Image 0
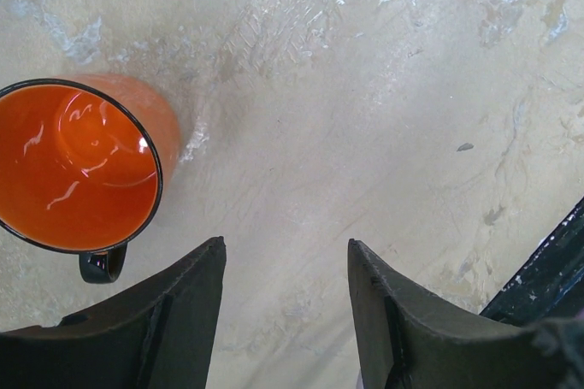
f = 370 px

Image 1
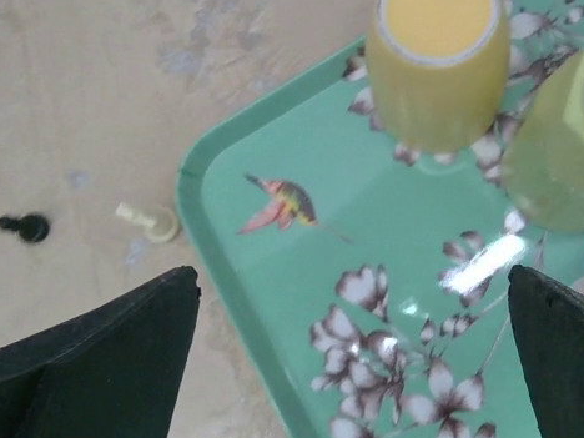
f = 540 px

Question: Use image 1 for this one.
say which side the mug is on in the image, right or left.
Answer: right

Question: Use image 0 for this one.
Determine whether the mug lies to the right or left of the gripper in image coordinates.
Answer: left

